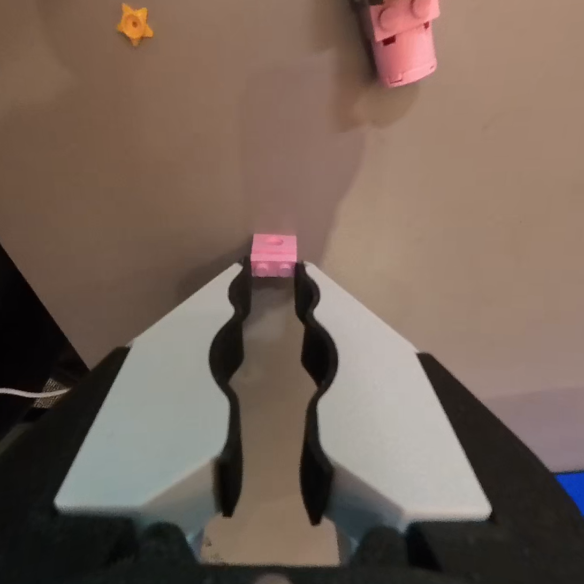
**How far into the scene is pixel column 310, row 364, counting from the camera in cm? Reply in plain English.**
I'd say 11.3 cm.

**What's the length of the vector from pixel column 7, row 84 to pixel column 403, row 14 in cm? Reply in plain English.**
~11.9 cm

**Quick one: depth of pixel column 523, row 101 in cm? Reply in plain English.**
Looks like 14.0 cm.

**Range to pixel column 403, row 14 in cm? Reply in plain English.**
Looks like 11.0 cm.

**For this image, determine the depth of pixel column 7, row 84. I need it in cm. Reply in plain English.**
The depth is 13.4 cm.

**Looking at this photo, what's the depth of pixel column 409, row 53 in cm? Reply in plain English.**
Approximately 11.8 cm.

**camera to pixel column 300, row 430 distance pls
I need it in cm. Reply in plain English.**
Maybe 22.3 cm.

